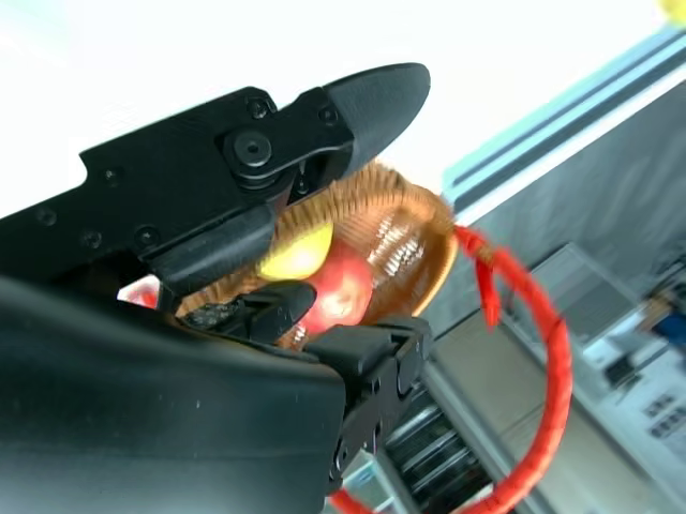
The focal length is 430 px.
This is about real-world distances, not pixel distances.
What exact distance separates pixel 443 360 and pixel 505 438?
0.70 metres

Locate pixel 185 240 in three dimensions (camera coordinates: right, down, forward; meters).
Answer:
(-0.028, -0.003, 0.073)

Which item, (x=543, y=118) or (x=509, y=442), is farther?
(x=509, y=442)

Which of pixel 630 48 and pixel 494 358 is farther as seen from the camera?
pixel 494 358

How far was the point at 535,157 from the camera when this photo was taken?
46.8cm

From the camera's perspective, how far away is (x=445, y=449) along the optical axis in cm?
326.9

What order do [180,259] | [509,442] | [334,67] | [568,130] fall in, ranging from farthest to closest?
[509,442] > [568,130] > [334,67] > [180,259]

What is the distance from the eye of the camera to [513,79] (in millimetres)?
368

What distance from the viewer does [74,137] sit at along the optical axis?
205 millimetres

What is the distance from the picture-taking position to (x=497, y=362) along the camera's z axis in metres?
3.28

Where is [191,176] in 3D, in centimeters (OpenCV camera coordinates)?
(-2.8, -1.5, 7.5)

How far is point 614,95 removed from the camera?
489mm

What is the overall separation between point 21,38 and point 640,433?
4360 millimetres

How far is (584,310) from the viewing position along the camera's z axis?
3055 millimetres

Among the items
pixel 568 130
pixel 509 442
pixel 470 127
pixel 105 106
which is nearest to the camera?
pixel 105 106

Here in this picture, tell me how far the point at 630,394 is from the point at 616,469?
87.1cm

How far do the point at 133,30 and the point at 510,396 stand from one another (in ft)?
11.25

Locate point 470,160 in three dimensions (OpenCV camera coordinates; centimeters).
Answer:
(12.2, -9.9, 41.7)

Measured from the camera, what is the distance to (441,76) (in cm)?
31.6

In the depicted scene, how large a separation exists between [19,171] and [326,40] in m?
0.17

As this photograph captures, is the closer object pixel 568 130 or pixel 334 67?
pixel 334 67

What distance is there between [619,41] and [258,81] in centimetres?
38.8

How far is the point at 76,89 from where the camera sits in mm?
192
